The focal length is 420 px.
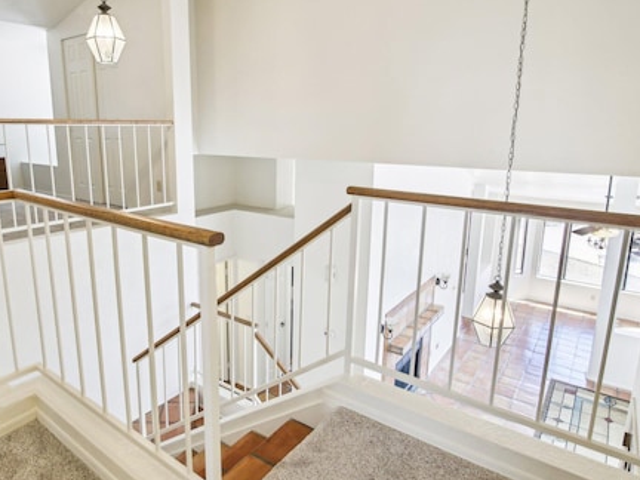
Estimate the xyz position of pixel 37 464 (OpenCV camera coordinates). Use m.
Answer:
(-1.11, 0.88, 1.57)

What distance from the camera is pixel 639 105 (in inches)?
117

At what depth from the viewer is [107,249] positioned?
351cm

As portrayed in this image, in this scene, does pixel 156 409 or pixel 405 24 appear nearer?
pixel 156 409

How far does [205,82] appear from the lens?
15.3ft

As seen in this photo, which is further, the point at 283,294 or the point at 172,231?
the point at 283,294

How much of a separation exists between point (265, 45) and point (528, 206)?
3435 mm

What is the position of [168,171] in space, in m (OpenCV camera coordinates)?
(-1.54, -0.70, 4.04)

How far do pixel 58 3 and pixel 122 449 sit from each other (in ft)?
16.7

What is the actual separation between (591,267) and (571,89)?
8356 millimetres

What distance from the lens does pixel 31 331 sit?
316 centimetres

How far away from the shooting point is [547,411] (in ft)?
20.8

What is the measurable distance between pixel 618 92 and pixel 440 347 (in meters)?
5.49

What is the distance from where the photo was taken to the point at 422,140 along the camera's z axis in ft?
11.8

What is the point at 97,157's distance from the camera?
475cm

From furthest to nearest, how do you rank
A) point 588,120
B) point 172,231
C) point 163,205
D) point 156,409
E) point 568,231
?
1. point 163,205
2. point 588,120
3. point 568,231
4. point 156,409
5. point 172,231

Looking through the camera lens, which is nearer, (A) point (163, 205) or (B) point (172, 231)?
(B) point (172, 231)

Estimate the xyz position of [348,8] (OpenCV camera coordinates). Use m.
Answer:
(0.24, -2.05, 3.69)

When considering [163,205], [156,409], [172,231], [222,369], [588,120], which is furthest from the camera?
[222,369]

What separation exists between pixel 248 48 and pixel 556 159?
9.86 feet

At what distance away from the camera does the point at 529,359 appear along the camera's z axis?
26.6 ft

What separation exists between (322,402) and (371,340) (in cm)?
341

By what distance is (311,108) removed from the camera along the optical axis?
4.05 m
